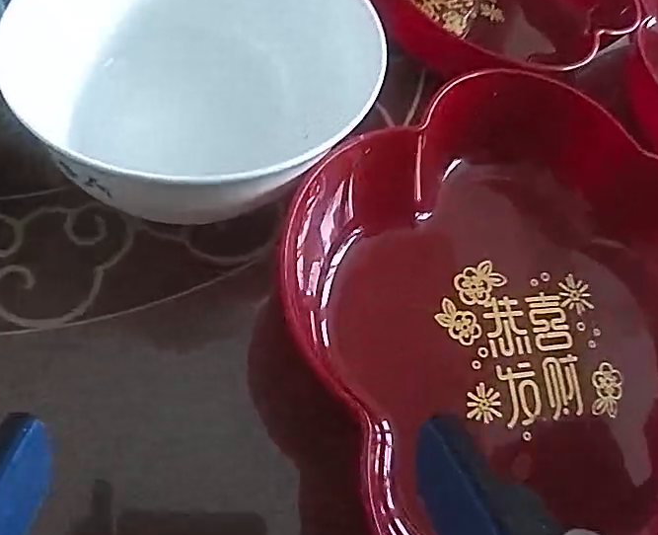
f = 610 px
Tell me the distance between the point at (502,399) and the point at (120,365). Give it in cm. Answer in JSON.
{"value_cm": 11.6}
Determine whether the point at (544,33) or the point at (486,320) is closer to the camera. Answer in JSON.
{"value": "point at (486,320)"}
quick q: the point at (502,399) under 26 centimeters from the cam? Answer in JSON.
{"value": true}
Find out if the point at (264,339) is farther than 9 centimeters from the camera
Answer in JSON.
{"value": true}
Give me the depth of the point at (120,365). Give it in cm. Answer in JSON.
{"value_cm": 16.7}
